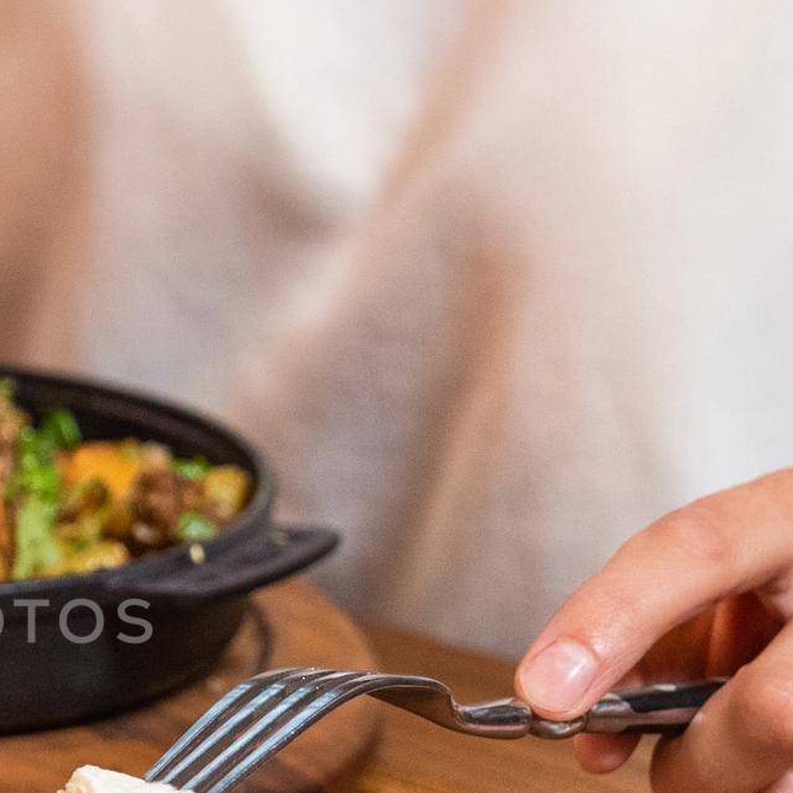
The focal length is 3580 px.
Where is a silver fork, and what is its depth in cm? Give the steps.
Location: (424, 698)
Edge pixels: (180, 733), (723, 686)
Apparent size = √((723 − 180)² + (733 − 686)²) = 545 px
Actual size ≈ 11.6 cm
Distance from the camera = focal length × actual size ÷ apparent size = 3580 × 11.6 ÷ 545 = 76.2 cm
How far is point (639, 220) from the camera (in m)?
1.050
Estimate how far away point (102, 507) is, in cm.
94.5
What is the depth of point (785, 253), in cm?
103.5
